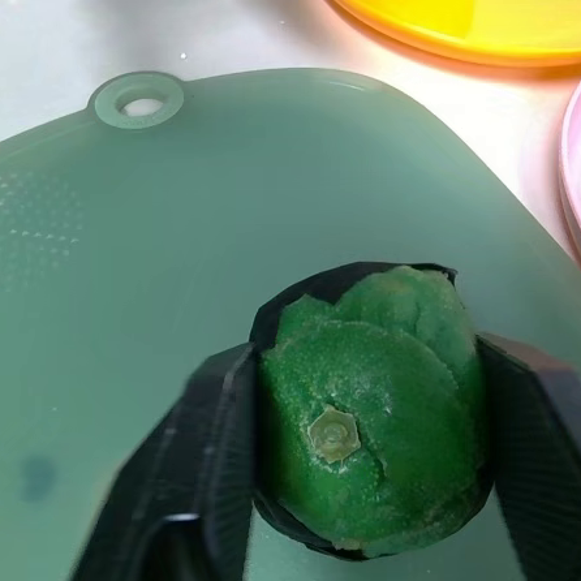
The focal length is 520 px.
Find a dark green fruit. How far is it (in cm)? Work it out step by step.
Position in the image: (370, 408)
Edges: (362, 277), (380, 557)
Size in the image = sqrt((380 - 362)^2 + (557 - 277)^2) = 281 px
Physical size ≈ 4.8 cm
Depth = focal length * physical size / size in the image = 520 * 4.8 / 281 = 8.9 cm
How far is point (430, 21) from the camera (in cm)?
24.3
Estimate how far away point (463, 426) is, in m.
0.084
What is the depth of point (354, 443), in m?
0.081
